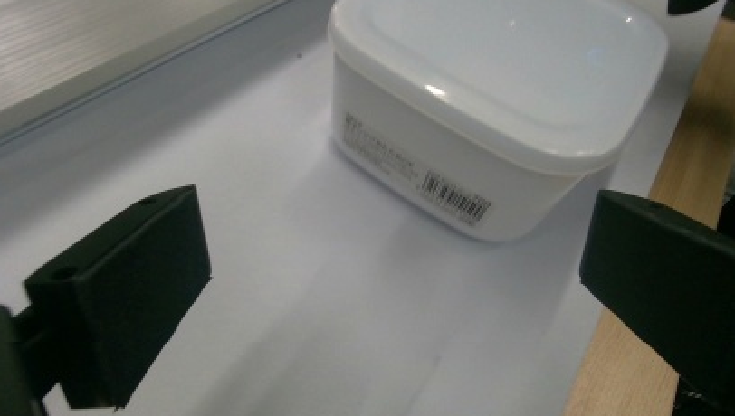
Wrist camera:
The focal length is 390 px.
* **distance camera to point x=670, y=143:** 23.4 cm.
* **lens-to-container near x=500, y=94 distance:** 13.3 cm.
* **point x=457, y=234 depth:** 17.2 cm.
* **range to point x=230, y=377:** 12.7 cm.
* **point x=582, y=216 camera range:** 18.9 cm.
